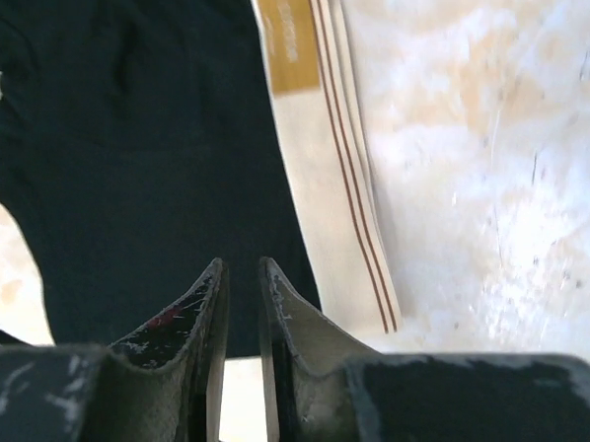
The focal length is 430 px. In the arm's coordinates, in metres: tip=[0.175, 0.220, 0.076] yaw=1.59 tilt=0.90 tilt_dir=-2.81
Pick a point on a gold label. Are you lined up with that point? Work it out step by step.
Gold label: at (284, 10)
Going straight down, the gripper lands at: (294, 246)
Offset right in the picture ≈ -0.002 m
Offset up in the picture ≈ 0.111 m
Picture right, in the arm's axes = (cos(yaw), sin(yaw)) = (cos(1.59), sin(1.59)) = (-0.019, 1.000)
Picture up, in the arm's axes = (-sin(yaw), cos(yaw)) = (-1.000, -0.019)
Move = offset right × picture right + offset up × picture up = -0.002 × (-0.019, 1.000) + 0.111 × (-1.000, -0.019) = (-0.111, -0.004) m
Goal = tip + move = (0.175, 0.220) + (-0.111, -0.004) = (0.064, 0.216) m
Length of the move = √((-0.111)² + (-0.004)²) = 0.111 m
Lined up (within 0.02 m)? 0.111 ≥ 0.02, so no
